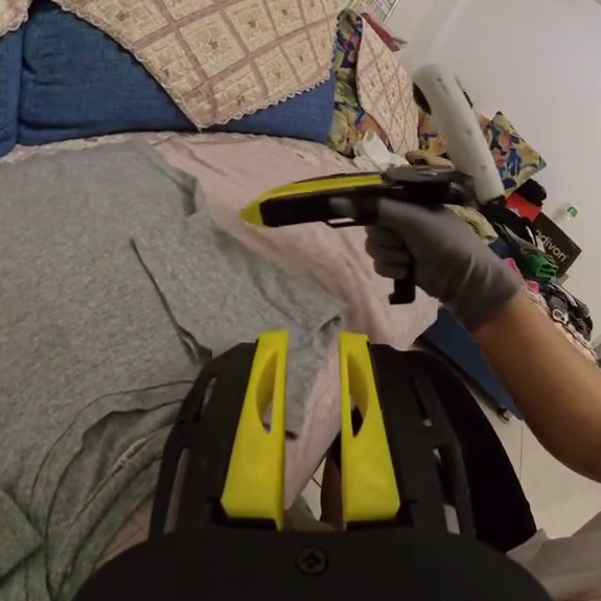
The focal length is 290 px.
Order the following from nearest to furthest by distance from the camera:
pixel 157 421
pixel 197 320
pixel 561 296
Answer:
pixel 157 421 → pixel 197 320 → pixel 561 296

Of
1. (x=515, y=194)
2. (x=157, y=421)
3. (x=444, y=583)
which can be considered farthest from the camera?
(x=515, y=194)

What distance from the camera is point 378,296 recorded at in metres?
0.549

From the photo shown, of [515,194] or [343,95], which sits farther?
[515,194]

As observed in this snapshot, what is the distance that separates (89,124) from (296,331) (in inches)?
30.47

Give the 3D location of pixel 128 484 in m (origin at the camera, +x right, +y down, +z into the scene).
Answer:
(-0.139, 0.139, 0.178)

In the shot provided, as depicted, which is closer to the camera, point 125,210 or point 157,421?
point 157,421

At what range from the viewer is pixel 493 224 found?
1356 mm

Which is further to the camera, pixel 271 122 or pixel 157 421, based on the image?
pixel 271 122

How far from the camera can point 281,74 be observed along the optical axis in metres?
0.913

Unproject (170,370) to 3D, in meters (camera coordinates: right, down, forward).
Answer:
(-0.127, 0.066, 0.265)

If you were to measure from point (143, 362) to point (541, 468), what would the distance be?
2.263 m

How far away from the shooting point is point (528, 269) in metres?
1.253

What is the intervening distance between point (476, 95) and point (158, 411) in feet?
10.418

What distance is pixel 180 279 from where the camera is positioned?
0.361m

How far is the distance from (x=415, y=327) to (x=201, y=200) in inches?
20.50

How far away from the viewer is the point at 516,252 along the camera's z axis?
1.296 meters

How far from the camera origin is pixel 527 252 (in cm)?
125.0

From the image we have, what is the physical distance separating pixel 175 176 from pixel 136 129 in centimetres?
34.2

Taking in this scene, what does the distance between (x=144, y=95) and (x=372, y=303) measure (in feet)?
2.593

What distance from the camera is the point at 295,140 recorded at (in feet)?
3.989

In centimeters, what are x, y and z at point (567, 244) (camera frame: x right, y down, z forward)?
(227.4, -56.1, 187.7)

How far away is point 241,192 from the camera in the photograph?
613mm
